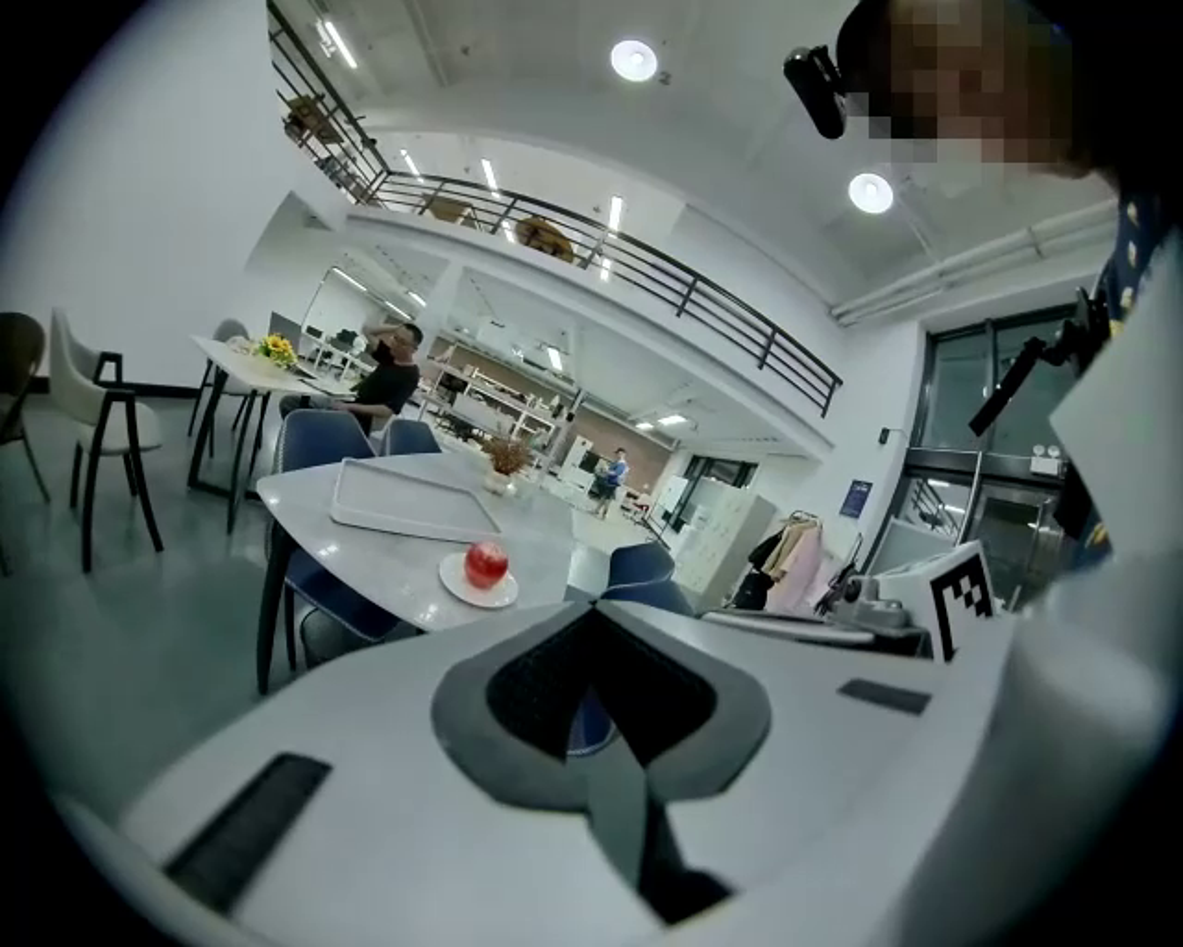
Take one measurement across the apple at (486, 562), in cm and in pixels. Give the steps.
Actual size ≈ 8.3 cm
Edges: (486, 542), (486, 589)
Size in pixels = 589 - 542 = 47 px
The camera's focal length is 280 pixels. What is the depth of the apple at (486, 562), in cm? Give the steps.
Depth = focal length × actual size / size in pixels = 280 × 8.3 / 47 = 49.4 cm
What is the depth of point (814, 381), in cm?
334.2
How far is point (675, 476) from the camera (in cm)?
596.4
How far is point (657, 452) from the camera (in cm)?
590.0
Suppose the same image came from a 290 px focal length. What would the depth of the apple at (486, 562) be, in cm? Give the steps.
Depth = focal length × actual size / size in pixels = 290 × 8.3 / 47 = 51.2 cm
